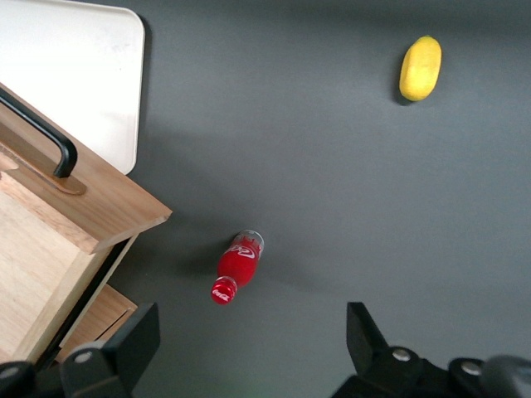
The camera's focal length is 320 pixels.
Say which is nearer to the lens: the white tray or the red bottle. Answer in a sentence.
It's the red bottle.
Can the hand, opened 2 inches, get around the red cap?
Yes.
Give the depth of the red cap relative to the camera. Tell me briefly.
15.3 inches from the camera.
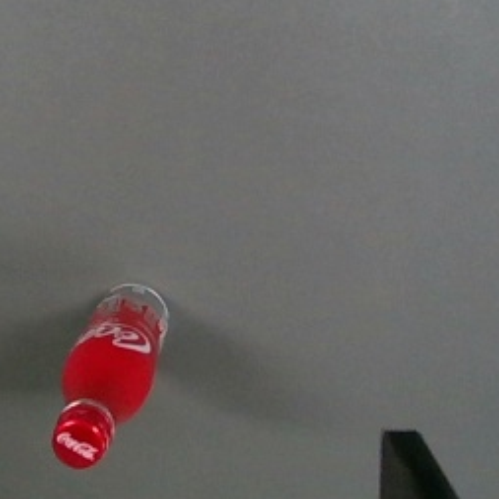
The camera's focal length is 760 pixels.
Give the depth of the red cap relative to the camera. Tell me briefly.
15.0 inches from the camera.
